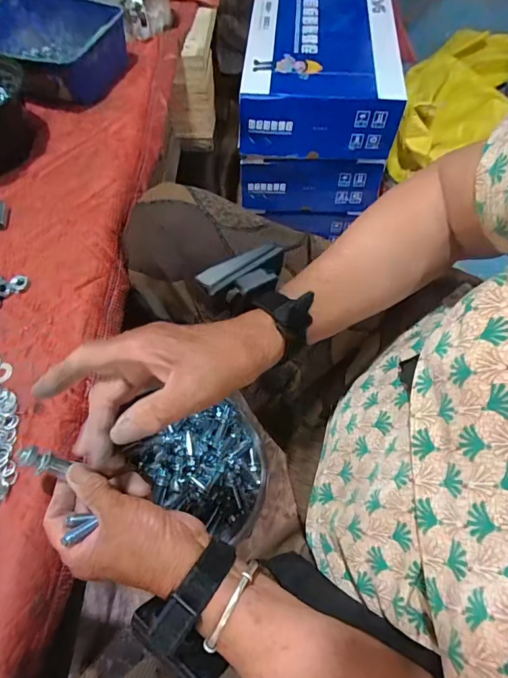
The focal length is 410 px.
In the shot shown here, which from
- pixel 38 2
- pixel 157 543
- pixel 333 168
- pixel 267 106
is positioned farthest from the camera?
pixel 333 168

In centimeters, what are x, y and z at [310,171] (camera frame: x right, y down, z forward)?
(11.3, -34.0, 86.0)

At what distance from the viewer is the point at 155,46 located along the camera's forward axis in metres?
0.607

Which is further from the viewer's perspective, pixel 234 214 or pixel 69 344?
pixel 234 214

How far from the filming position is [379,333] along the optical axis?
1.387 feet

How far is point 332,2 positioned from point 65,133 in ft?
2.298

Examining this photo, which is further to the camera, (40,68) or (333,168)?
(333,168)

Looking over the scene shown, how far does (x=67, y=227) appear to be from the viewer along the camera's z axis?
1.474 feet

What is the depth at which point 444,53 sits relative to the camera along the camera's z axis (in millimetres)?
1427

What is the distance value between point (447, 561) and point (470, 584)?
0.82 inches

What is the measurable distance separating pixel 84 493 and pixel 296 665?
0.182 m

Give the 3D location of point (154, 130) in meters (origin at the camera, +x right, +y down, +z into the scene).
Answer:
(-0.136, -0.281, 0.558)

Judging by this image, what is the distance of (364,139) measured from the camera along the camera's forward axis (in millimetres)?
796

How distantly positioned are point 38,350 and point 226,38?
156.8cm

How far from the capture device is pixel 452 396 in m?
0.261

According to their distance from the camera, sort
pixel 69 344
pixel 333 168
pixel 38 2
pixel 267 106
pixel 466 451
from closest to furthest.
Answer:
pixel 466 451, pixel 69 344, pixel 38 2, pixel 267 106, pixel 333 168

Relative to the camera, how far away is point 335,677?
0.803 feet

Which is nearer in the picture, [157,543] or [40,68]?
[157,543]

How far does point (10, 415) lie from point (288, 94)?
0.688 metres

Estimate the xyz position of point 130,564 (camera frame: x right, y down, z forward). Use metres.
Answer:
(-0.084, 0.153, 0.269)

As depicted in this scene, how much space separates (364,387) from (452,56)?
149.0cm

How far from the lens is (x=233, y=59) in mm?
1468

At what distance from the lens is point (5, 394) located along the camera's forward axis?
35.0 centimetres
